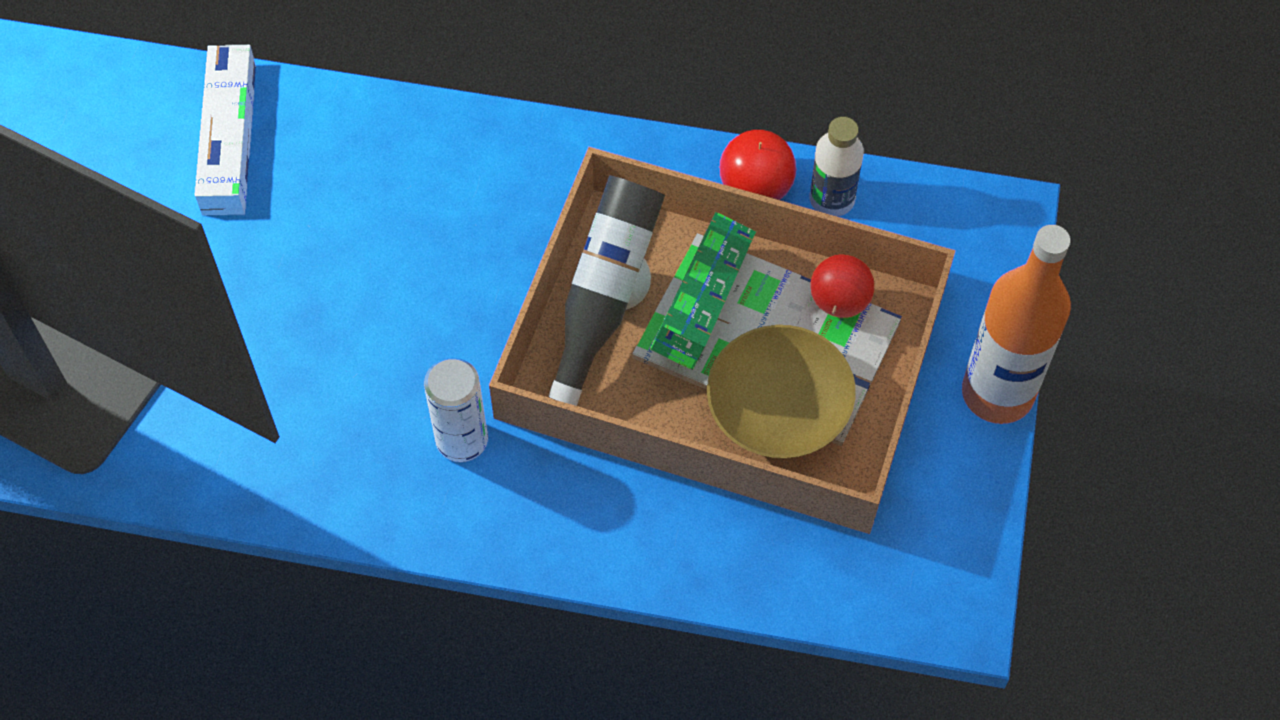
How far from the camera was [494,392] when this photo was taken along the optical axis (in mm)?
1967

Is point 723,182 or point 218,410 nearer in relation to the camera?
point 218,410

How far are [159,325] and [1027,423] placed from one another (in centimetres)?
87.3

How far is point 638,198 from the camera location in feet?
6.447

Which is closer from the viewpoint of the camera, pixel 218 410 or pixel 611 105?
pixel 218 410

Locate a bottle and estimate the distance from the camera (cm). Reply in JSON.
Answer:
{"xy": [1019, 333], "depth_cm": 185.8}

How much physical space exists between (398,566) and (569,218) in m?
0.407

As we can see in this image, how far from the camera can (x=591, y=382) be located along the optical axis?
80.30 inches

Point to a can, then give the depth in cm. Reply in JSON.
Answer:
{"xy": [456, 409], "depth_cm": 189.1}

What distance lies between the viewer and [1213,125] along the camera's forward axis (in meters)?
2.967

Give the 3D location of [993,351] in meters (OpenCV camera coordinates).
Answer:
(0.342, -0.008, 1.911)

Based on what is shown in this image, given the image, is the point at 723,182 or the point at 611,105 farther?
the point at 611,105

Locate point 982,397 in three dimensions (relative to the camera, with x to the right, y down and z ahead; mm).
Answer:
(345, 38, 1990)

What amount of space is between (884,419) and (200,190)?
76.3cm

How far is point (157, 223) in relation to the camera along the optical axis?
154.2 cm

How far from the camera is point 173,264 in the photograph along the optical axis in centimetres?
159.8

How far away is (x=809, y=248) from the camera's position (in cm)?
210.8

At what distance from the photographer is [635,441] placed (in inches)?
77.05

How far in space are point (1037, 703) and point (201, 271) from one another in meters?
1.395
